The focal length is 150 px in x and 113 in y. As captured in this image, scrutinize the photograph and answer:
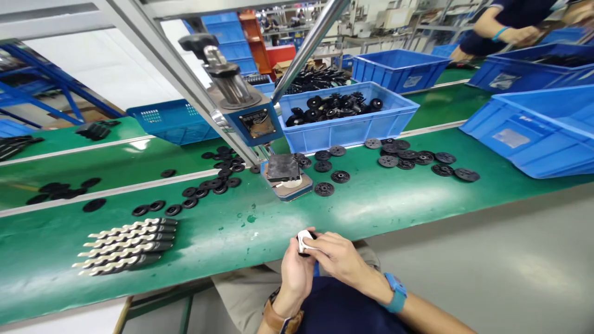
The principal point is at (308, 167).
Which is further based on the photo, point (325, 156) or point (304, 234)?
point (325, 156)

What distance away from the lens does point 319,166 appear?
530 millimetres

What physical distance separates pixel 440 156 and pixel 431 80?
0.714m

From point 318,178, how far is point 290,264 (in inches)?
12.05

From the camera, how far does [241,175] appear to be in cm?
55.5

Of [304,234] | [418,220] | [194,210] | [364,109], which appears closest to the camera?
[304,234]

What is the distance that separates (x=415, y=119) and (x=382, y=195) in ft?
6.883

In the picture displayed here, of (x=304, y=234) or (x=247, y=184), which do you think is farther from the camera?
(x=247, y=184)

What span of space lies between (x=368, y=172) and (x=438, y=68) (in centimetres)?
89.2

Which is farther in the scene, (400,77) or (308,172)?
(400,77)

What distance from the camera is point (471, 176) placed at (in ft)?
1.501

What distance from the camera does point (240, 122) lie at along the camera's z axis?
19.5cm

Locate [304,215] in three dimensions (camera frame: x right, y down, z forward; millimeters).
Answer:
(-12, 183, 428)

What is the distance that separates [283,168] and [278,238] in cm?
25.4

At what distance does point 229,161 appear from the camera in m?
0.592

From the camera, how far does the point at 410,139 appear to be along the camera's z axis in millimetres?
589

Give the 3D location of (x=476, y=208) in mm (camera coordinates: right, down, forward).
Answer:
(461, 147, 407)

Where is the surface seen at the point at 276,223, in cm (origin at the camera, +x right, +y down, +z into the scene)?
(-9.2, 21.1, 42.2)

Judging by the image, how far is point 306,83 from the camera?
0.771 metres

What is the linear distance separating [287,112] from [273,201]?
544 mm

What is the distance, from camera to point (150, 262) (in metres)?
0.386

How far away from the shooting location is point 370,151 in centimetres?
57.8

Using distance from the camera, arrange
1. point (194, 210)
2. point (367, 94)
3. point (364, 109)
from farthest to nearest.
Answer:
1. point (367, 94)
2. point (364, 109)
3. point (194, 210)
